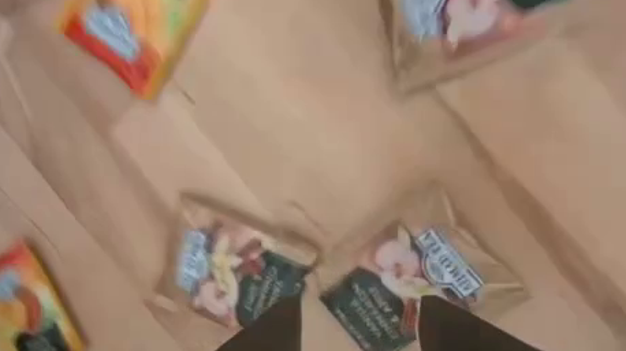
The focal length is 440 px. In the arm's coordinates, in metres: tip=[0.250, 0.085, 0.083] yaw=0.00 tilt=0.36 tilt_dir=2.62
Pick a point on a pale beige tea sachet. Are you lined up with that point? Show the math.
Pale beige tea sachet: pixel (406, 288)
Spot straight below the gripper: (410, 245)
Offset right in the image: about -0.001 m
Offset up in the image: about -0.020 m
Image right, in the arm's axes = (cos(yaw), sin(yaw)) = (cos(0.00), sin(0.00)) = (1.000, 0.000)
Image up, in the arm's axes = (-sin(yaw), cos(yaw)) = (0.000, 1.000)
Move = offset right * image right + offset up * image up = -0.001 * (1.000, 0.000) + (-0.020) * (0.000, 1.000) = (-0.001, -0.020) m
Goal = tip + move = (0.250, 0.085) + (-0.001, -0.020) = (0.249, 0.065) m
Length of the move = sqrt((-0.001)^2 + (-0.020)^2) = 0.02002 m
Lined up (within 0.02 m)? 0.02002 >= 0.02, so no
